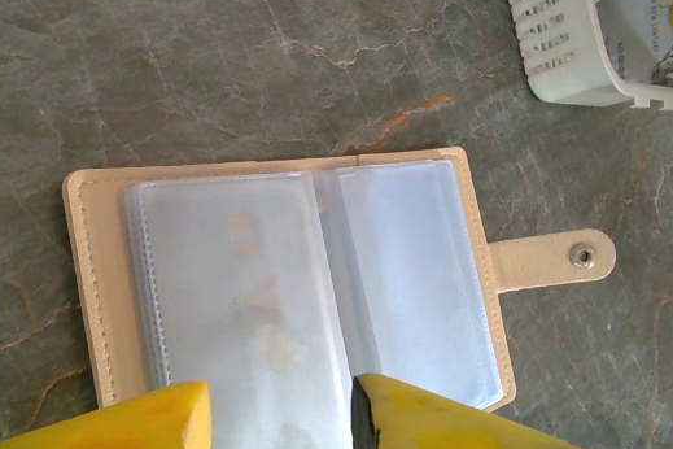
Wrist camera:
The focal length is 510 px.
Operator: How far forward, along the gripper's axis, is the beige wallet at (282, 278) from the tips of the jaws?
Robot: 5.4cm along the approach axis.
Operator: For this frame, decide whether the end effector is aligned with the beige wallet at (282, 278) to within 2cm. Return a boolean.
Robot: true
